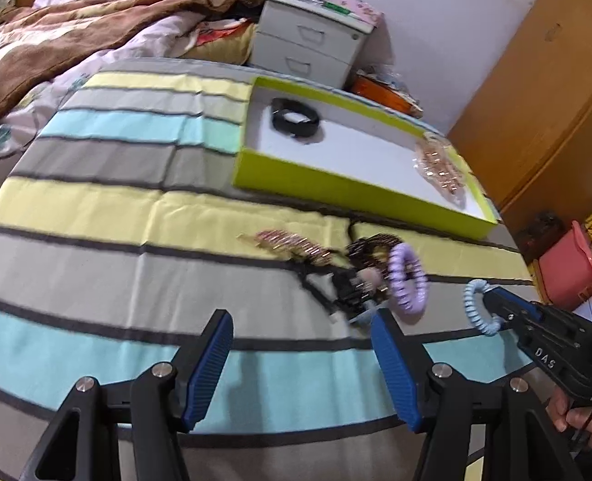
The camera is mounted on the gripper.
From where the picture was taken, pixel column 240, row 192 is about 20.0 cm away.
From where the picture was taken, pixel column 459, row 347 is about 18.1 cm away.
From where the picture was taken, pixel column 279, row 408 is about 12.3 cm away.
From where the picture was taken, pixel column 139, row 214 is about 16.0 cm away.
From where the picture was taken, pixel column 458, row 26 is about 88.8 cm away.
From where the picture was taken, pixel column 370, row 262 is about 19.1 cm away.
